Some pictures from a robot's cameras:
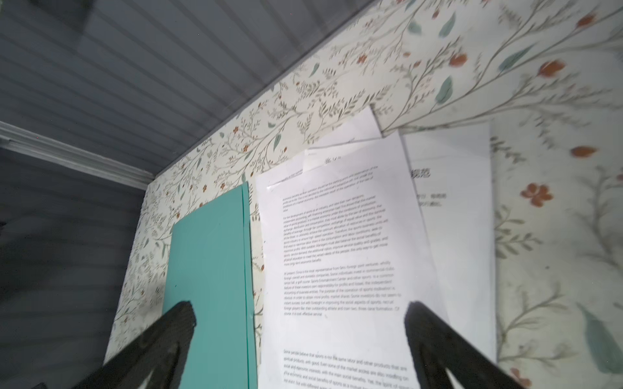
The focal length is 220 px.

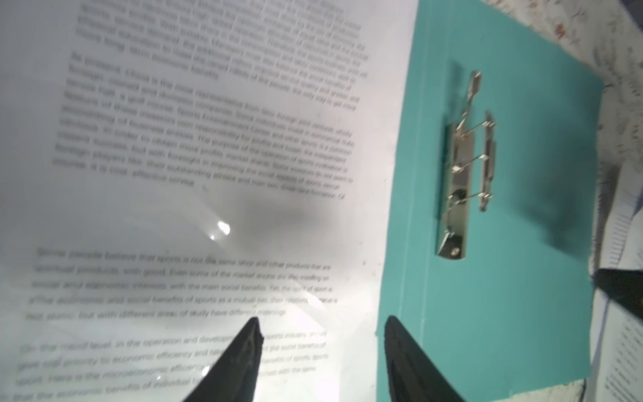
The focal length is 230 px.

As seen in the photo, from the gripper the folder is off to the right.
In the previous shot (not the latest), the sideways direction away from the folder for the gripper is right.
